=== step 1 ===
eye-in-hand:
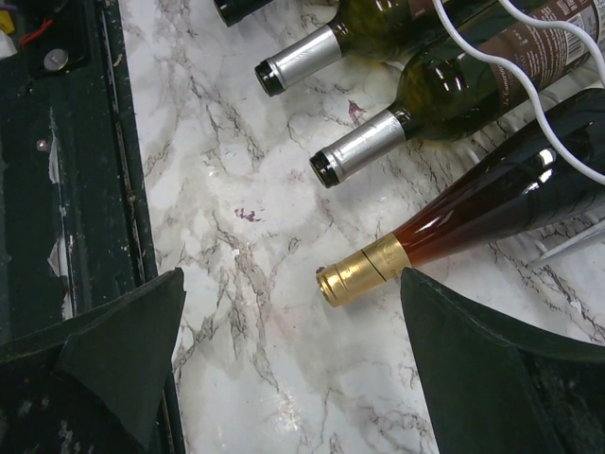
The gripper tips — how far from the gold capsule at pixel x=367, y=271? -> Distance is 11.4 centimetres.
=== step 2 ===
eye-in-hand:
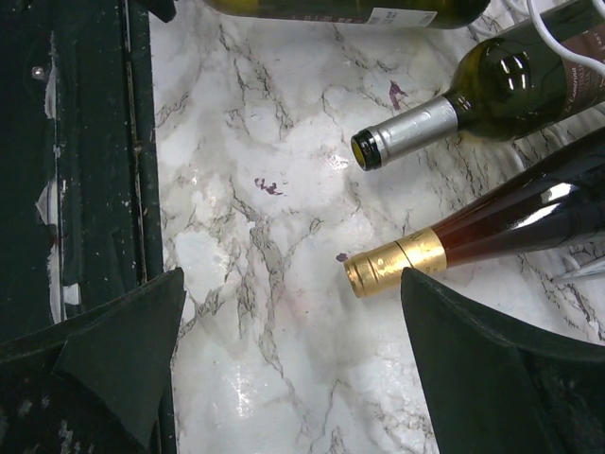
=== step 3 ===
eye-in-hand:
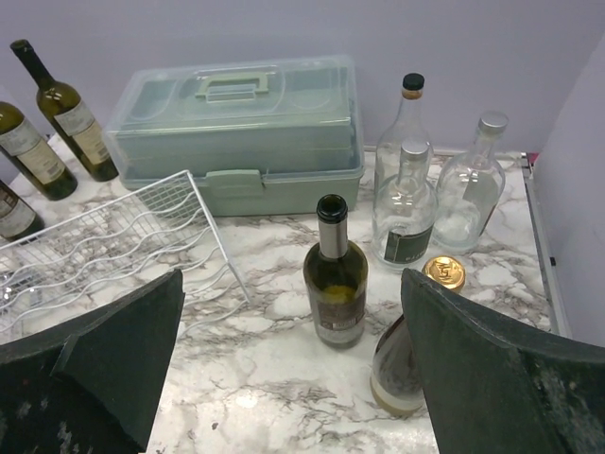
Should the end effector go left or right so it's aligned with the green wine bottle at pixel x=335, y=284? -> Pretty sure it's right.
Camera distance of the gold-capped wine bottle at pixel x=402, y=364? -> Roughly 35.8 centimetres from the viewpoint.
